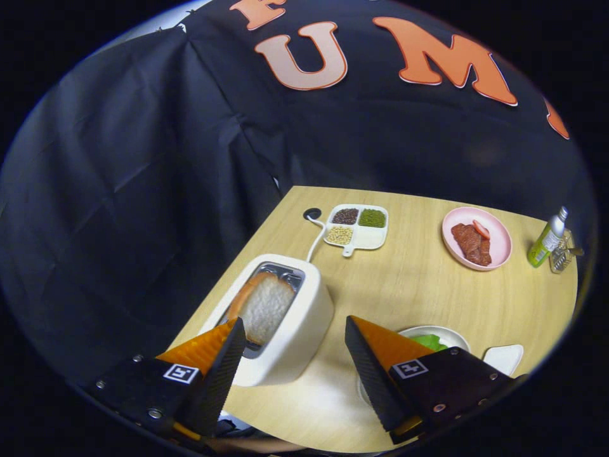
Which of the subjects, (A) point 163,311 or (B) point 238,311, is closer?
(B) point 238,311

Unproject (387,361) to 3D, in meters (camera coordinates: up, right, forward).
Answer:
(-0.072, 0.041, 0.074)

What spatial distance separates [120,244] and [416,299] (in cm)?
83.7

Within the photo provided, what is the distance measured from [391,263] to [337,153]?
0.505 metres

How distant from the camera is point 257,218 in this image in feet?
3.261

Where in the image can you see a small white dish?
(505, 357)

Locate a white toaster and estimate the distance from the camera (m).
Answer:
[288, 324], 0.213 m

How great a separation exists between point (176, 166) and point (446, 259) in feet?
3.028

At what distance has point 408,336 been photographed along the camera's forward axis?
276 millimetres

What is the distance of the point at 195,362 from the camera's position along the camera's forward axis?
70 mm

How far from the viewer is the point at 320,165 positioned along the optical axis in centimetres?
81.1

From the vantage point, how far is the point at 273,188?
98.3cm

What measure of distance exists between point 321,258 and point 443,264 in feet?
0.938

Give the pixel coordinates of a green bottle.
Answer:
(547, 240)

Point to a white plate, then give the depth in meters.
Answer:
(450, 334), 0.239 meters

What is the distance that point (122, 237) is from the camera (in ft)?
1.591

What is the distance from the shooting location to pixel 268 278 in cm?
23.0

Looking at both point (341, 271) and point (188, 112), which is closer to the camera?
point (341, 271)

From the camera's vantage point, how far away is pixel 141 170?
20.66 inches

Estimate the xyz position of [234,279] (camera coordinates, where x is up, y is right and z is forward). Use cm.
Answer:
(-15.5, -18.5, 51.5)

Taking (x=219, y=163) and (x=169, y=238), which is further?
(x=219, y=163)

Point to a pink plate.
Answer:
(478,237)

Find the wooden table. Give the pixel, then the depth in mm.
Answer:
(408, 292), 360 mm
